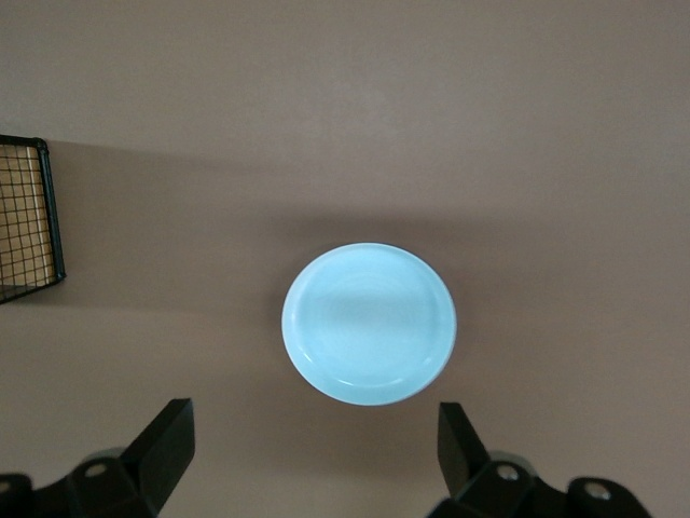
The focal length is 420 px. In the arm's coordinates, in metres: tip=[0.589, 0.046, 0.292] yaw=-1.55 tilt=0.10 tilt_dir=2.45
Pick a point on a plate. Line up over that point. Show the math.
Plate: at (370, 324)
Going straight down, the gripper lands at: (353, 264)
Offset right in the image ~ 0.018 m
Offset up in the image ~ -0.068 m
Image right, in the arm's axes = (cos(yaw), sin(yaw)) = (cos(-1.55), sin(-1.55)) = (0.021, -1.000)
Image up, in the arm's axes = (-sin(yaw), cos(yaw)) = (1.000, 0.021)
Move = offset right * image right + offset up * image up = 0.018 * (0.021, -1.000) + (-0.068) * (1.000, 0.021) = (-0.068, -0.019) m
Target = tip + move = (0.589, 0.046) + (-0.068, -0.019) = (0.521, 0.027) m
Length of the move = sqrt((-0.068)**2 + (-0.019)**2) = 0.071 m
Lined up already (within 0.02 m)? 0.071 >= 0.02, so no
